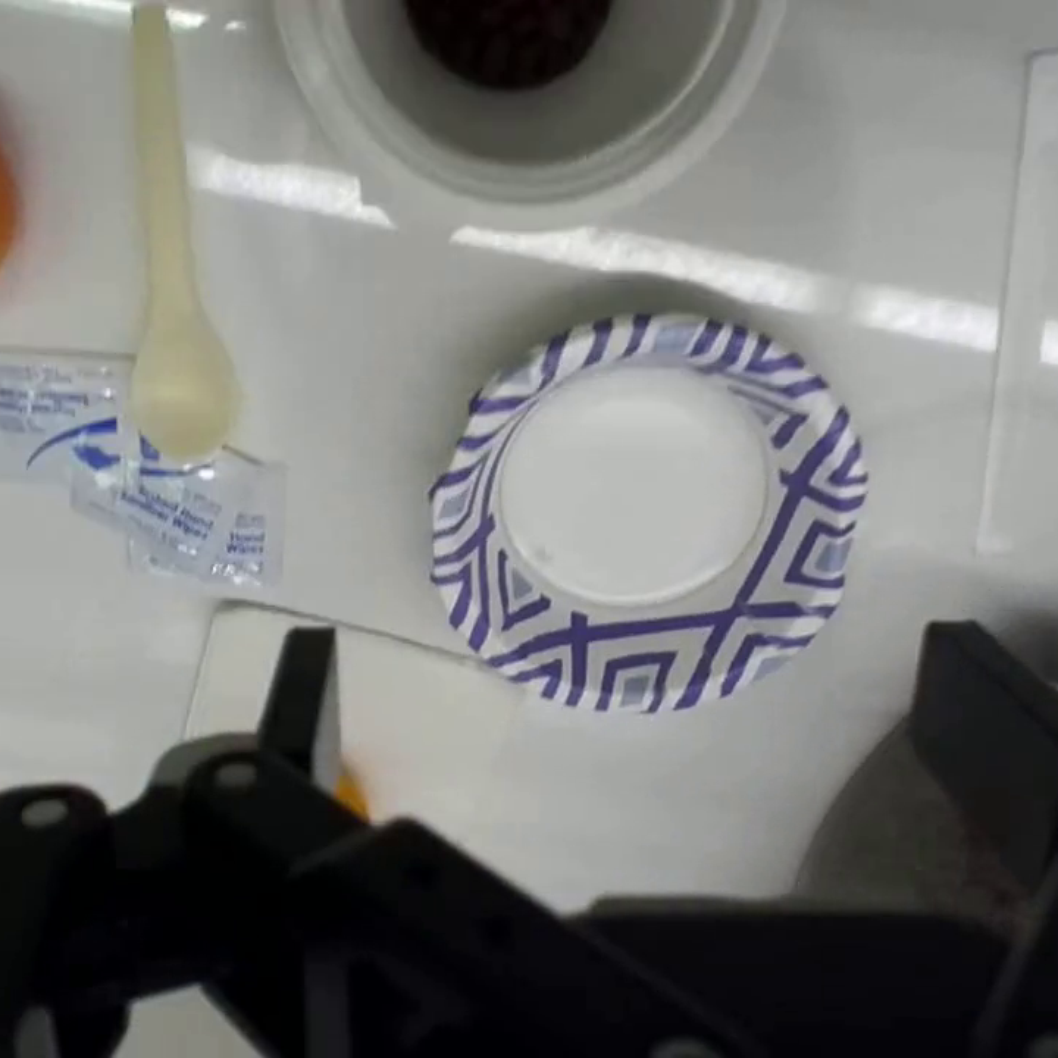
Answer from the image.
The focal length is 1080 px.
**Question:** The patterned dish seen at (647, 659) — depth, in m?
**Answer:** Depth: 0.401 meters.

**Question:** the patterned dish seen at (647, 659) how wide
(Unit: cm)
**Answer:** Somewhere near 14.5 centimeters.

